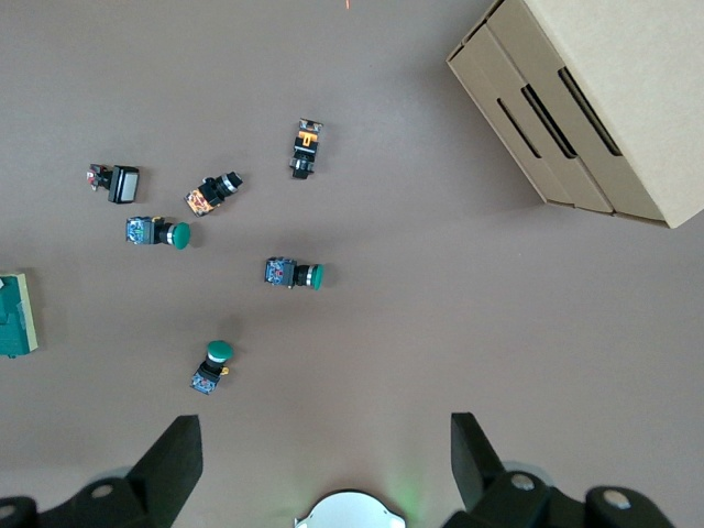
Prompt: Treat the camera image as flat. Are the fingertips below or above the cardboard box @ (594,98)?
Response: Below

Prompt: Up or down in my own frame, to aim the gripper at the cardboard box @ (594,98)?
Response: Up

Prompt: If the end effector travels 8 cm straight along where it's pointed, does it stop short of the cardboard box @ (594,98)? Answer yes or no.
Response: Yes

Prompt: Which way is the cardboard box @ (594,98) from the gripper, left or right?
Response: right

